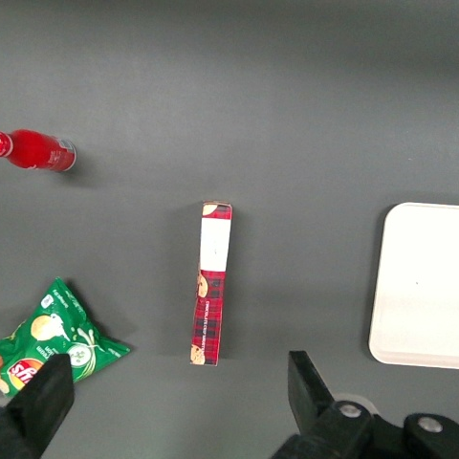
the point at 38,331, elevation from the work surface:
6.0 centimetres
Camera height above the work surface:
58.8 centimetres
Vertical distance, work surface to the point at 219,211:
8.2 centimetres
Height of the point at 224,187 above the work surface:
0.0 centimetres
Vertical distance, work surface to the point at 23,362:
7.1 centimetres
